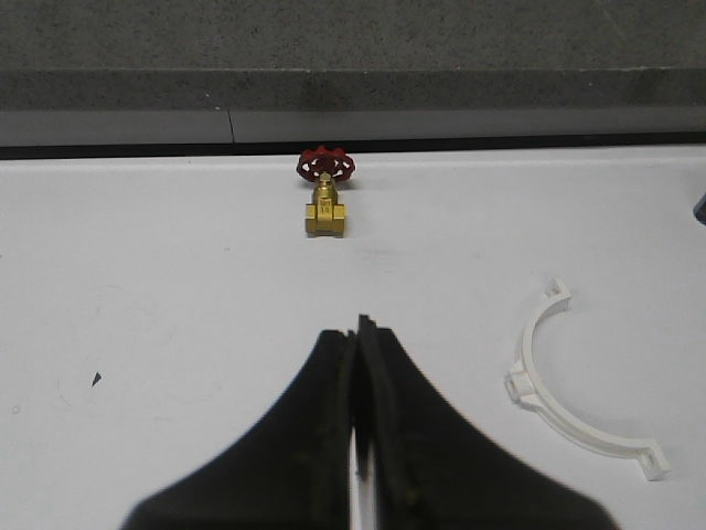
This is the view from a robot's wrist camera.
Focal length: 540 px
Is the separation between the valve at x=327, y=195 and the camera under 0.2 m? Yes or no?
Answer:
No
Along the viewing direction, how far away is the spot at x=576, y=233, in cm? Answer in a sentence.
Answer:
Seen from the camera, the spot at x=576, y=233 lies at a depth of 47.6 cm.
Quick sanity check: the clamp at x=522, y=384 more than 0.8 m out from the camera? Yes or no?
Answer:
No
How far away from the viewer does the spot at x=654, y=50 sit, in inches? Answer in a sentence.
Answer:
The distance between the lens and the spot at x=654, y=50 is 19.3 in.
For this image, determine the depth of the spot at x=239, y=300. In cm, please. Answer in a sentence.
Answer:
The spot at x=239, y=300 appears at a camera distance of 42.0 cm.
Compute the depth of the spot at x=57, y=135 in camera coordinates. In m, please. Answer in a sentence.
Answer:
The z-distance from the camera to the spot at x=57, y=135 is 0.500 m.
